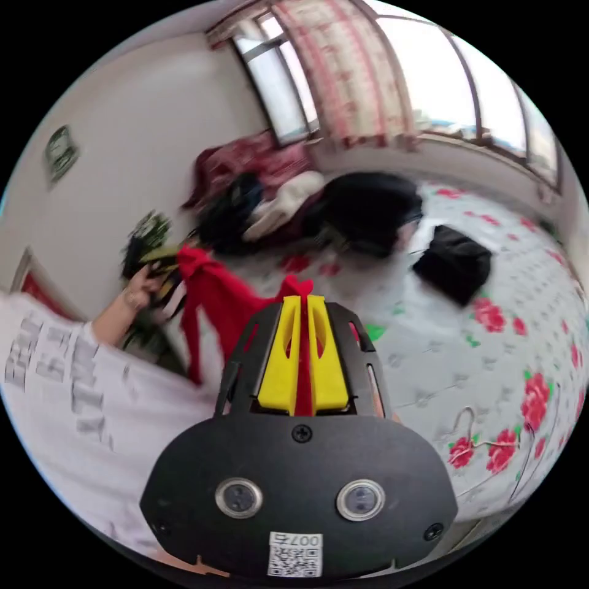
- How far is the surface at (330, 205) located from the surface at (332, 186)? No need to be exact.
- 4 inches
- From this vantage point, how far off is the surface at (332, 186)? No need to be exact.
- 26 inches
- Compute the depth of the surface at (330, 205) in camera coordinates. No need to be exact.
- 25 inches
